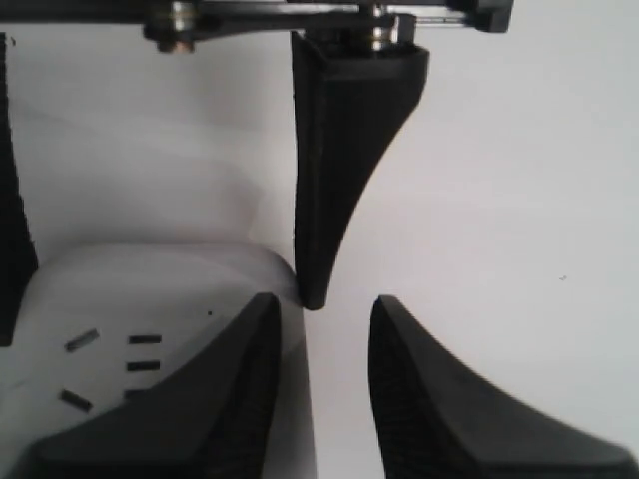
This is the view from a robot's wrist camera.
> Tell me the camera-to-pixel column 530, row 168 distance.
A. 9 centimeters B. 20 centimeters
B.
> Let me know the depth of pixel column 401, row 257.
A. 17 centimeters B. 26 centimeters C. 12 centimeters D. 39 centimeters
A.
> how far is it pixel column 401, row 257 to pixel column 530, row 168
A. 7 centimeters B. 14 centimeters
A.
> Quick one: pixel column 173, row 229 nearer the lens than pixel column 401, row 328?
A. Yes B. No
B.
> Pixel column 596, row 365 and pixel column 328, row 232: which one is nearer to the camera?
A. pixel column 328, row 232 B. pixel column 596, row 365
A.
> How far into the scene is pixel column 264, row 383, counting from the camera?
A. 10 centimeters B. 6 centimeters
A.
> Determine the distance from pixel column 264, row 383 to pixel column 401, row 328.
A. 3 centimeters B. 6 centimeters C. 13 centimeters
A.
